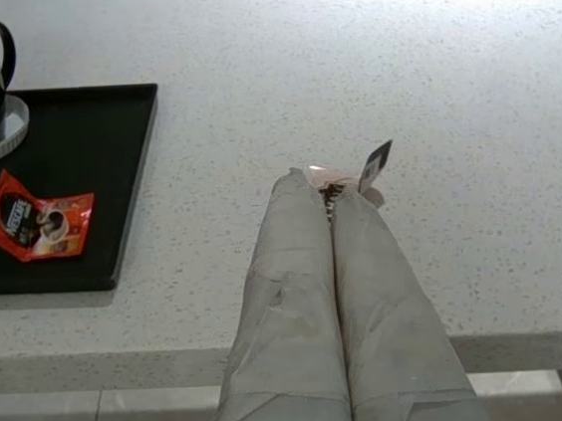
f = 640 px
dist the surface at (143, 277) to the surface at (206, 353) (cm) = 8
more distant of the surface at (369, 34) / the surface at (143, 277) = surface at (369, 34)
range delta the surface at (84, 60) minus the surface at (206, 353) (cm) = 29
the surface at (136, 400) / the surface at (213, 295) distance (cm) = 104
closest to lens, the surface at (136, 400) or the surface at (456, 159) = surface at (456, 159)
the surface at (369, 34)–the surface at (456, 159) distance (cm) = 23
